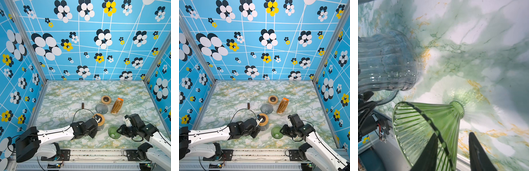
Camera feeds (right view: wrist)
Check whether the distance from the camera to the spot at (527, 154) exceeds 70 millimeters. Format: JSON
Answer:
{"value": true}
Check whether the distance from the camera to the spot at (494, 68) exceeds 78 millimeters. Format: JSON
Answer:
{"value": true}
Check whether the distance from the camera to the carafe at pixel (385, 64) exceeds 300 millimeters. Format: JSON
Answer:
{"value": false}
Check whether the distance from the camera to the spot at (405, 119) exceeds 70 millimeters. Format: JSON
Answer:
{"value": true}
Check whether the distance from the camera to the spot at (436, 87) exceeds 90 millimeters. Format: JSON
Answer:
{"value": true}
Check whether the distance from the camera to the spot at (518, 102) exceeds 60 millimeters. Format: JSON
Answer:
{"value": true}
